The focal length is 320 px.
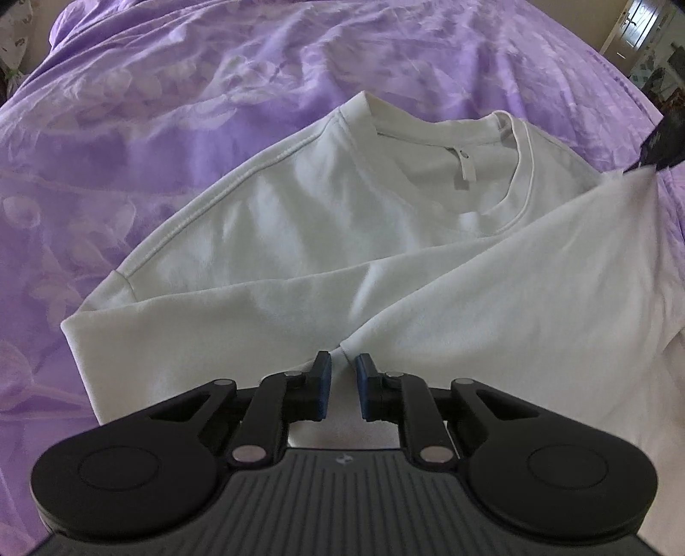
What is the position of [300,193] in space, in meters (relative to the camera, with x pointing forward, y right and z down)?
(0.180, -0.025, -0.054)

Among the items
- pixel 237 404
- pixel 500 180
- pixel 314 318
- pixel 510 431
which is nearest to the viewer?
pixel 510 431

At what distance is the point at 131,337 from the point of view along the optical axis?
0.125m

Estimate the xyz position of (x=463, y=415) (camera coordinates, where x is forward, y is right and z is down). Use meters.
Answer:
(0.078, 0.033, 0.036)

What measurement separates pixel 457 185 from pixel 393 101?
91 millimetres

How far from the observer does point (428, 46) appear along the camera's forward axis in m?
0.301

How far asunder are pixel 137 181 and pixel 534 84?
474 millimetres

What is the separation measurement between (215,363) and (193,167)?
0.129m

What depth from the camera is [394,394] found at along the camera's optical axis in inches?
3.82

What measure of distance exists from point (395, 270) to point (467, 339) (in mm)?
51

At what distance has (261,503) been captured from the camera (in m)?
0.045

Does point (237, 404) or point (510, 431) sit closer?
point (510, 431)

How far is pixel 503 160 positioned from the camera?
229mm

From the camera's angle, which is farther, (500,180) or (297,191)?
(500,180)

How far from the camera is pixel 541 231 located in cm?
18.0

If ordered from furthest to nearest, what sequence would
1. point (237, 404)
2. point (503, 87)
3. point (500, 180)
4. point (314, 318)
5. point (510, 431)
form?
point (503, 87), point (500, 180), point (314, 318), point (237, 404), point (510, 431)

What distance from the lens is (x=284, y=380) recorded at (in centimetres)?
9.6

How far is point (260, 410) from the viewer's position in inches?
3.02

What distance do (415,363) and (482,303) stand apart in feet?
0.164

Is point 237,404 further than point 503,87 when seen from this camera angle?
No

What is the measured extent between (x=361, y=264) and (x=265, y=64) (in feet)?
0.676

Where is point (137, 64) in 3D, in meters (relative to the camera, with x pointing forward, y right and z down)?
(0.195, -0.193, -0.206)

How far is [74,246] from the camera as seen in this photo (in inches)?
5.65
